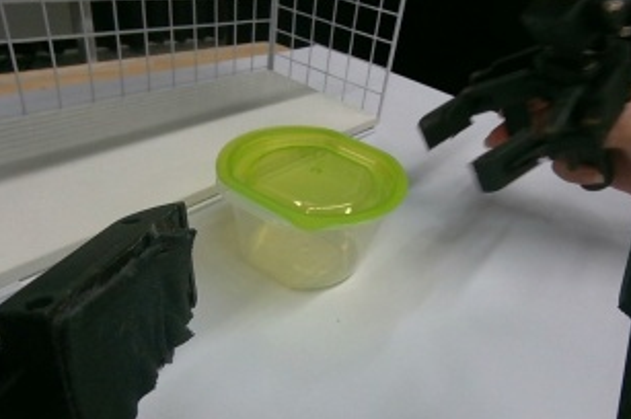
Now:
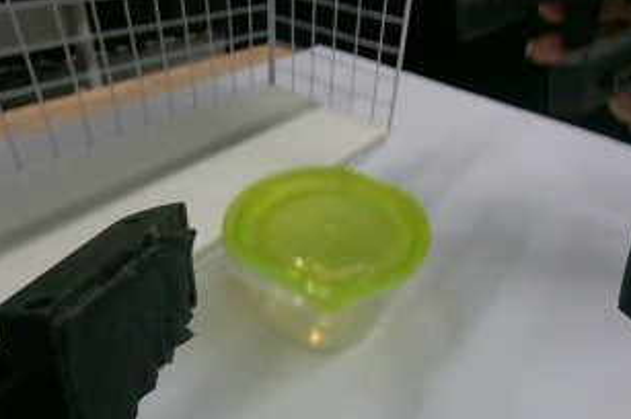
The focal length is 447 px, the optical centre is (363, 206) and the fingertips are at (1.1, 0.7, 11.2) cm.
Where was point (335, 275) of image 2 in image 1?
[319, 209]
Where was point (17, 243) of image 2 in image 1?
[19, 174]
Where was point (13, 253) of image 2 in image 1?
[14, 181]
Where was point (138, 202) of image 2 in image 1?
[138, 152]
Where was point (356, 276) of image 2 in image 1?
[337, 209]
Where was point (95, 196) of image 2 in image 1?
[97, 143]
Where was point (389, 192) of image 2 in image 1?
[372, 151]
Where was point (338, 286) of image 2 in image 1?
[320, 217]
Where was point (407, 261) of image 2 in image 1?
[385, 204]
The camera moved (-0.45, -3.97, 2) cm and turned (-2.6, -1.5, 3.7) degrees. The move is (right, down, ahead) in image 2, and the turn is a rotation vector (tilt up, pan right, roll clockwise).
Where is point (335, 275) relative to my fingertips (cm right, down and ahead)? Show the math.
In image 1: (319, 209)
Lens distortion: small
Without the rotation = (319, 209) rotated by (2.6, 1.5, -3.7) degrees = (330, 191)
Shift in y = 191 - 275 = -84 px
Pixels from centre = 191 - 206 = -15 px
Depth = (focal length * move down - pixels from centre * move ahead) / shift = (447 * (-3.97) - (-15) * 2) / (-84) = (-1774.59 - (-30)) / (-84) = -1744.59 / (-84) = 20.8 cm
Right of the camera = (x - centre x) * depth / focal length = (335 - 363) * 20.8 / 447 = -1.3 cm
Down from the camera = (y - centre y) * depth / focal length = (275 - 206) * 20.8 / 447 = 3.2 cm
From the fingertips = (right, down, depth) - fingertips = (-1.3, 3.2, 20.8) - (1.1, 0.7, 11.2) = (-2.4, 2.5, 9.6) cm
If I closed now, would that point be between the fingertips? no
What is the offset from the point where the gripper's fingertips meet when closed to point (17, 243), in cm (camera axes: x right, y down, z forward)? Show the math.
In image 1: (19, 174)
Lens distortion: small
Without the rotation = (19, 174) rotated by (2.6, 1.5, -3.7) degrees = (34, 176)
Shift in y = 176 - 243 = -67 px
Pixels from centre = 176 - 206 = -30 px
Depth = (focal length * move down - pixels from centre * move ahead) / shift = (447 * (-3.97) - (-30) * 2) / (-67) = (-1774.59 - (-60)) / (-67) = -1714.59 / (-67) = 25.6 cm
Right of the camera: about -20.1 cm
Down from the camera: about 2.1 cm
From the fingertips = (right, down, depth) - fingertips = (-20.1, 2.1, 25.6) - (1.1, 0.7, 11.2) = (-21.2, 1.4, 14.4) cm
If I closed now, would that point be between the fingertips? no
